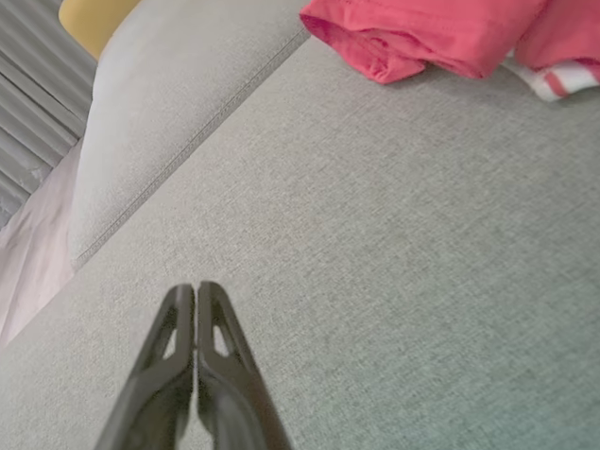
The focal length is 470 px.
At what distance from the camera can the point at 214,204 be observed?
0.30 m

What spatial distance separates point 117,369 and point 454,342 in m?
0.18

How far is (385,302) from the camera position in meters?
0.18

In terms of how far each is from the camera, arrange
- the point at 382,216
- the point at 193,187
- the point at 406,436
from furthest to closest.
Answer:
1. the point at 193,187
2. the point at 382,216
3. the point at 406,436

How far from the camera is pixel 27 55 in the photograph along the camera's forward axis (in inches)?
124.96

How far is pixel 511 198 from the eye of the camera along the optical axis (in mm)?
184

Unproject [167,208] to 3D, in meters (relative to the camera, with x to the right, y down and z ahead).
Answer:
(-0.105, -0.014, 0.362)

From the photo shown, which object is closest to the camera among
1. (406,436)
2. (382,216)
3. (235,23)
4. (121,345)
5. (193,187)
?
(406,436)

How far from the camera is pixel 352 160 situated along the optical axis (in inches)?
9.73

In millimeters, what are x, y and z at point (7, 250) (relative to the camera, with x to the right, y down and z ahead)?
(-1930, 159, 2767)

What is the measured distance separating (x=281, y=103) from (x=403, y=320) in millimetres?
219

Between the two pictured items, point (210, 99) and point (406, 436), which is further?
point (210, 99)

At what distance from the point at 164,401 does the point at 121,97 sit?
38.14 inches

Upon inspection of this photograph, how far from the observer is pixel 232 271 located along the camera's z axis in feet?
0.80

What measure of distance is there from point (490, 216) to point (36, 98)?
386.9 centimetres

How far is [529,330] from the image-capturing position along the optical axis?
0.15 metres

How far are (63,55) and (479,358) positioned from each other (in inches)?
150.72

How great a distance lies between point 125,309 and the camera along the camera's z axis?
0.961ft

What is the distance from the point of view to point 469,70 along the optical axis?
8.12 inches

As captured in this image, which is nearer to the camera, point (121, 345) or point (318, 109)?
point (121, 345)

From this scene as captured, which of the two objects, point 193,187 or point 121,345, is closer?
point 121,345

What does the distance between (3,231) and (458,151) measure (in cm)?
398.3

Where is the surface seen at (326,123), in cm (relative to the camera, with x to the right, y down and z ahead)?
(1.4, -5.8, 28.5)
